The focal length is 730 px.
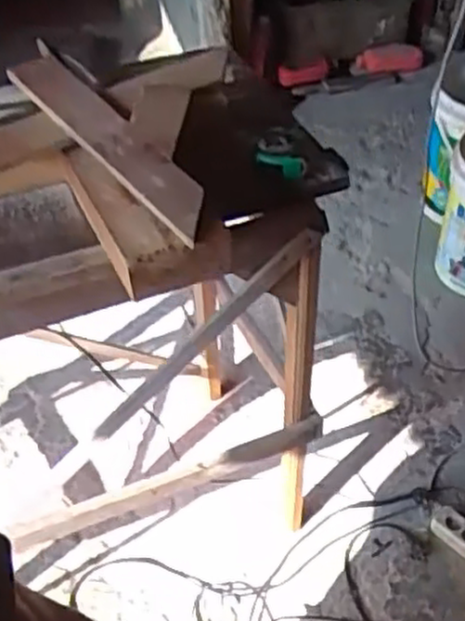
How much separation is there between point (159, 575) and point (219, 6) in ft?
5.276

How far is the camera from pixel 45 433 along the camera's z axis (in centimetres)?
167.8

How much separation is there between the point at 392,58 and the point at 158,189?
213.3 centimetres

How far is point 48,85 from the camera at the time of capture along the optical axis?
954mm

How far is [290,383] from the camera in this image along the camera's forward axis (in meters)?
1.185

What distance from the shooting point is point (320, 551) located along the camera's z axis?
145.2 centimetres

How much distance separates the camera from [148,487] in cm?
114.4

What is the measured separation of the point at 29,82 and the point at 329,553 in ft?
3.277

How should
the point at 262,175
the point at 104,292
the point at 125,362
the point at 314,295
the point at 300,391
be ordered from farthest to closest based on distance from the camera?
the point at 125,362 > the point at 300,391 > the point at 314,295 > the point at 262,175 > the point at 104,292

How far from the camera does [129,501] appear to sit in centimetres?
112.5

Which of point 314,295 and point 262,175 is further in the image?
point 314,295

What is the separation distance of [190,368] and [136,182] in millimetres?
872

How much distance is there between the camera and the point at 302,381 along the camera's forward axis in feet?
3.912

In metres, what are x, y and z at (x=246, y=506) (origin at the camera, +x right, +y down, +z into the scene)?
(0.029, 0.422, 1.534)

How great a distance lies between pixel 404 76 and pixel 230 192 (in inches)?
80.81

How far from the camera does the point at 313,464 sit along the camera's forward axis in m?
1.630

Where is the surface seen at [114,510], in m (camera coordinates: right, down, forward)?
(-0.182, 0.309, 1.115)

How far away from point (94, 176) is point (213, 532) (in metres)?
0.868

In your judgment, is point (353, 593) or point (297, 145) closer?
point (297, 145)

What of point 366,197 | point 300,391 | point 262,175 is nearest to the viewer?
point 262,175

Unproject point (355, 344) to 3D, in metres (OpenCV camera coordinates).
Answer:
(0.318, 0.093, 1.883)

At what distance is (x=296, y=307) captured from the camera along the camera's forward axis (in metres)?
1.073
